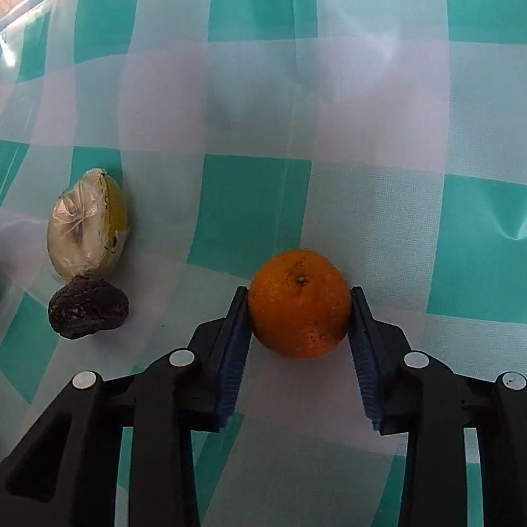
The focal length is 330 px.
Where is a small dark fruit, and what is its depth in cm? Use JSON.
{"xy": [87, 306], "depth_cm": 12.1}
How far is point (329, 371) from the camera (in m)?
0.12
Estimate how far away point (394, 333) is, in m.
0.09
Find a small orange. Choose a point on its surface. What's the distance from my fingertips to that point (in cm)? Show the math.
Where the fingertips would meet: pixel (301, 307), depth ≈ 12.9 cm
Small orange: pixel (298, 292), depth ≈ 10.2 cm
Forward = object depth − fingertip depth = 10.2 − 12.9 = -2.7 cm
Right of the fingertips ≈ -0.1 cm
Down from the fingertips ≈ -1.3 cm
Total distance = √(forward² + right² + down²) = √((-2.7)² + (-0.1)² + (-1.3)²) = 3.0 cm
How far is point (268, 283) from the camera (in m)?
0.11
